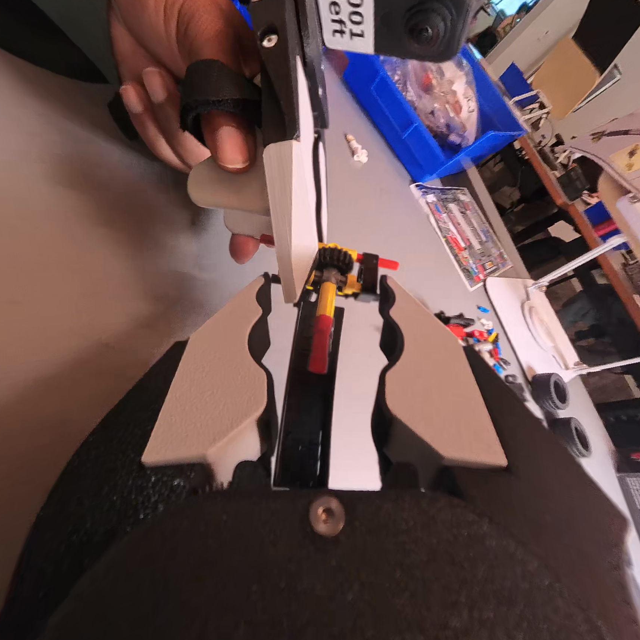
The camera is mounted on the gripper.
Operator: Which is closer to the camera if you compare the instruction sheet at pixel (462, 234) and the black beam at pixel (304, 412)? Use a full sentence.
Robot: Measured from the camera, the closer of the instruction sheet at pixel (462, 234) and the black beam at pixel (304, 412) is the black beam.
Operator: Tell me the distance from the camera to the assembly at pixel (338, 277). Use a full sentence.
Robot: Measured from the camera, the assembly at pixel (338, 277) is 0.136 meters away.
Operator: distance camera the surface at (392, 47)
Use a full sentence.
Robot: The z-distance from the camera to the surface at (392, 47) is 0.159 meters.
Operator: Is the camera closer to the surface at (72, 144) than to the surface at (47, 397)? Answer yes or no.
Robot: no
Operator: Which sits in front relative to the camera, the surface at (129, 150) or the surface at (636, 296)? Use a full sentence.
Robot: For the surface at (129, 150) versus the surface at (636, 296), closer to the camera is the surface at (129, 150).
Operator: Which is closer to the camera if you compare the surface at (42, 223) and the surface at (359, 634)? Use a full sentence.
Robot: Out of the surface at (42, 223) and the surface at (359, 634), closest to the camera is the surface at (359, 634).
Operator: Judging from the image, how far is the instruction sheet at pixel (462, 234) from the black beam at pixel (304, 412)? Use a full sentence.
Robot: The actual distance between the instruction sheet at pixel (462, 234) and the black beam at pixel (304, 412) is close to 0.410 meters.
